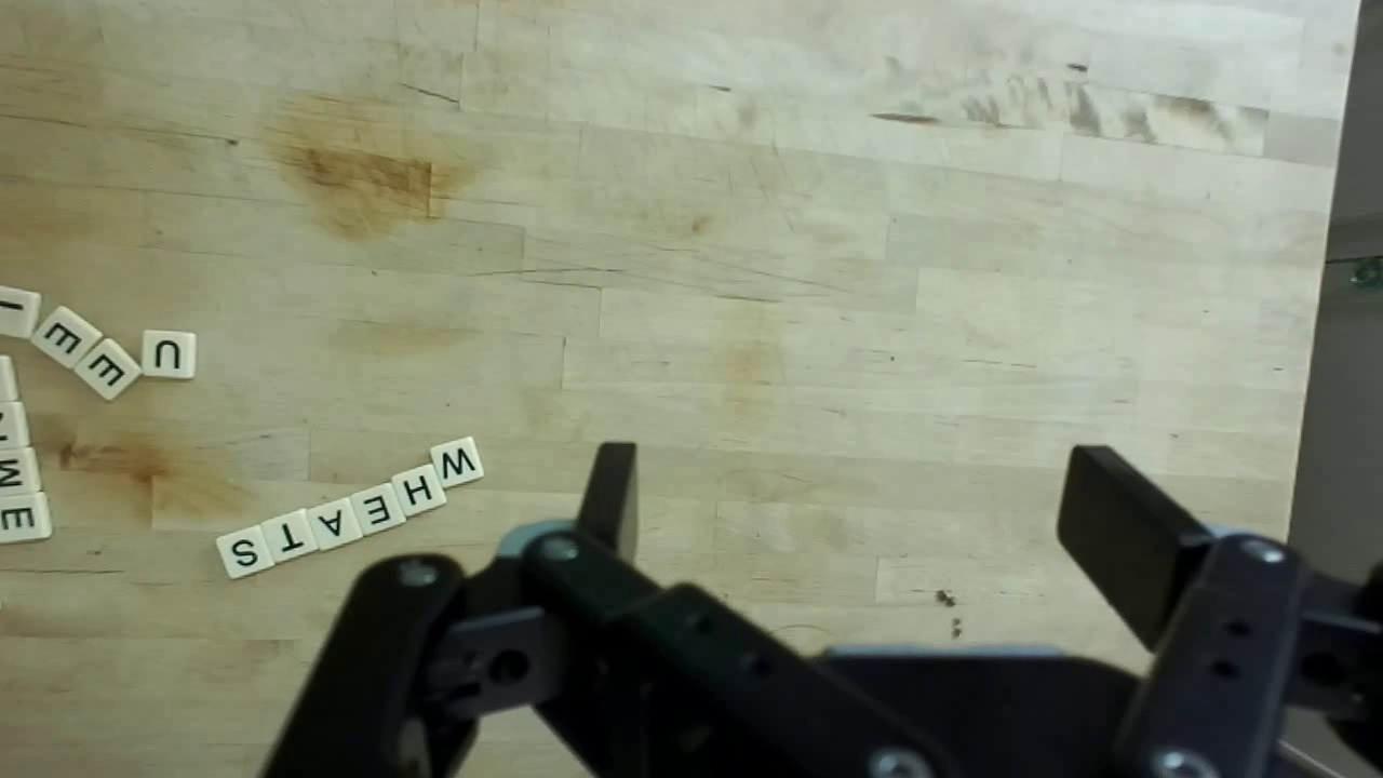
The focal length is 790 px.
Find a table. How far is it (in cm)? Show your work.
Position in the image: (821, 357)
Opposite edges: (22, 389), (1305, 389)
Size in the image = 1305 − 22 = 1283 px
Actual size ≈ 59.8 cm
Distance = focal length × actual size / size in the image = 790 × 59.8 / 1283 = 36.8 cm
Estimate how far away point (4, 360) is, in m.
0.315
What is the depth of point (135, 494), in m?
0.329
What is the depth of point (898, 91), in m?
0.370
